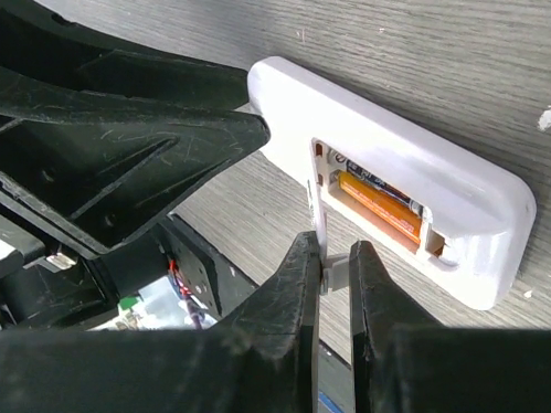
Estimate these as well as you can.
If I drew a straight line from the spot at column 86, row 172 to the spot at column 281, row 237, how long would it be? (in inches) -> 4.9 inches.
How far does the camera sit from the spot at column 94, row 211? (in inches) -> 7.9 inches.
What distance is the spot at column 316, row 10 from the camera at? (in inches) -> 6.8 inches.
